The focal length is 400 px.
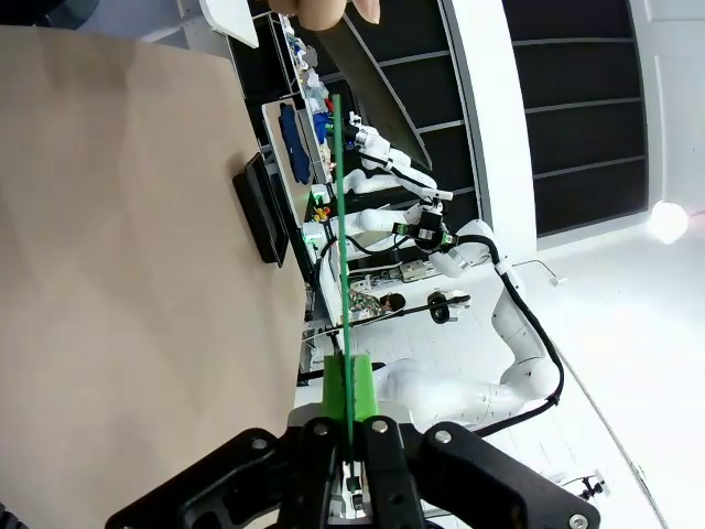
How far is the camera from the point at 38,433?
153 mm

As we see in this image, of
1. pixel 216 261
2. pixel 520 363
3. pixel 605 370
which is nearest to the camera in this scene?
pixel 216 261

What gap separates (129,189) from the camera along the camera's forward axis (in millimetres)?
313

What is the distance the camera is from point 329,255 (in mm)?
2369

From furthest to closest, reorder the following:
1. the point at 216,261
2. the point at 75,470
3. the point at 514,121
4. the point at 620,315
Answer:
the point at 514,121, the point at 620,315, the point at 216,261, the point at 75,470

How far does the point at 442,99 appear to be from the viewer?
14.480 feet

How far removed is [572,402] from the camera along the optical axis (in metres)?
2.88

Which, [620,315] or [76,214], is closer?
[76,214]

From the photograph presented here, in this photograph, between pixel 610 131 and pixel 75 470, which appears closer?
pixel 75 470

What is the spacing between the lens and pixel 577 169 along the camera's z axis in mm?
4750

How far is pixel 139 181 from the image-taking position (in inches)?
13.14

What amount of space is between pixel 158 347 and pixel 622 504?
301.7 centimetres

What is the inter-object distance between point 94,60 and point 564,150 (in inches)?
217.18

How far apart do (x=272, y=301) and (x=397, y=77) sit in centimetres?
433.7

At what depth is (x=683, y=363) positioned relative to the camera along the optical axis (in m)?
2.73

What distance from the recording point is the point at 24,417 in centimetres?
14.7

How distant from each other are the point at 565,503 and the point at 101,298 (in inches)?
11.43

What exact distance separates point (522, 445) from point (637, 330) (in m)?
1.84

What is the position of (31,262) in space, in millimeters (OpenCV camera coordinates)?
(-190, -5, 182)

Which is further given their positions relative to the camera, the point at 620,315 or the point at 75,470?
the point at 620,315

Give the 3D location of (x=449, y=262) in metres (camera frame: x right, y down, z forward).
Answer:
(0.249, -0.020, 0.987)

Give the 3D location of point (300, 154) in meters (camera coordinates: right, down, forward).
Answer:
(-0.290, -0.655, 2.181)

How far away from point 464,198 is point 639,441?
3.59 meters
